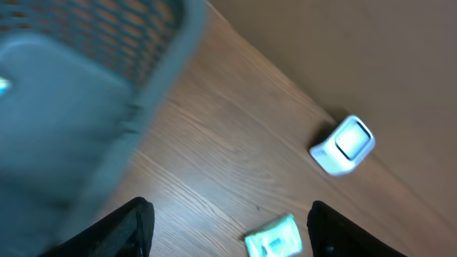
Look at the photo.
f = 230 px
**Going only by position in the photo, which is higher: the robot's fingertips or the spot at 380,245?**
the robot's fingertips

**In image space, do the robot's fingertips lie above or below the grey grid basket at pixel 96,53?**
below

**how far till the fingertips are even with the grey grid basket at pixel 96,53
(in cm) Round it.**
approx. 33 cm

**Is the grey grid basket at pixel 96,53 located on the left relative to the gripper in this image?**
yep

